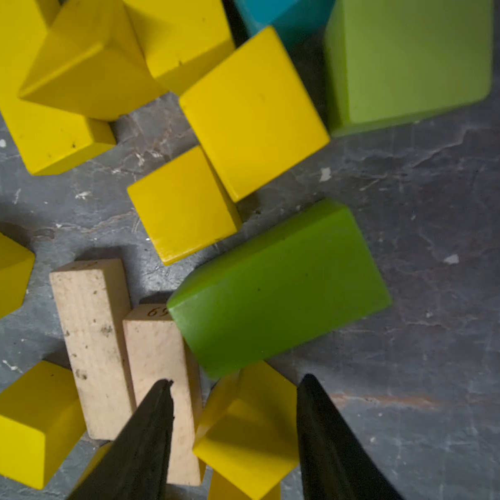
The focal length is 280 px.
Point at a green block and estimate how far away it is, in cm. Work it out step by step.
Location: (298, 282)
Edge pixels: (185, 338), (367, 247)
Span in pixels = sqrt((367 - 185)**2 + (338 - 247)**2) = 203 px
Actual span ~ 6.0 cm
Depth = focal length * actual span / span in pixels = 280 * 6.0 / 203 = 8.3 cm
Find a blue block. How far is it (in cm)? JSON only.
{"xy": [298, 18], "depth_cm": 7.3}
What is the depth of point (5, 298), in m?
0.12
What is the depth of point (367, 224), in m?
0.10
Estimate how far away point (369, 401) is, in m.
0.12
